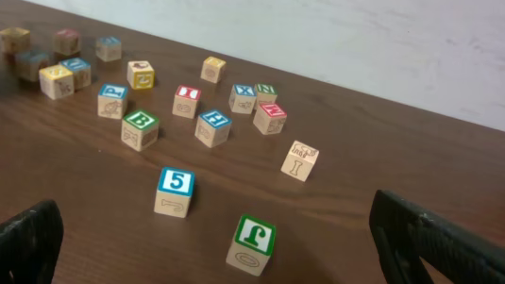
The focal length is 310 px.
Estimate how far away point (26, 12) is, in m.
0.602
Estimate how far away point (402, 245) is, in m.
0.081
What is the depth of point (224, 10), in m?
0.571
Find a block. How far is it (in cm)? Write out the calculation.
Position in the image: (176, 180)
Endpoints: (170, 214), (179, 170)
Span in the image = √((179 − 170)² + (214 − 170)²) = 45 px
True span ≈ 4.0 cm
Depth = focal length × true span / span in the image = 310 × 4.0 / 45 = 27.6 cm
